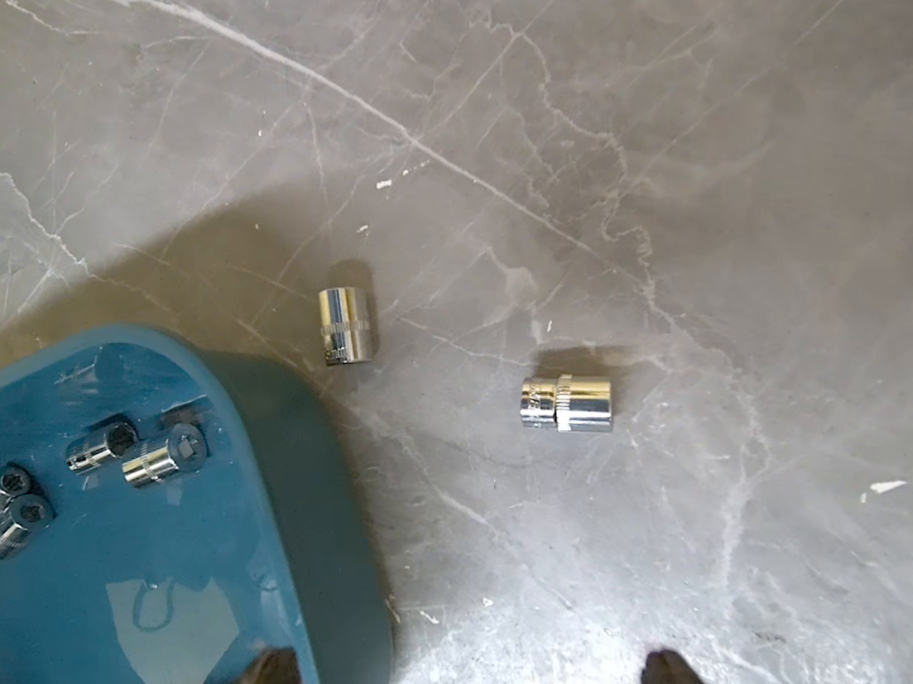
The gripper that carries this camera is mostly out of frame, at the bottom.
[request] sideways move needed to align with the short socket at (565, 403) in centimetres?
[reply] 4 cm to the right
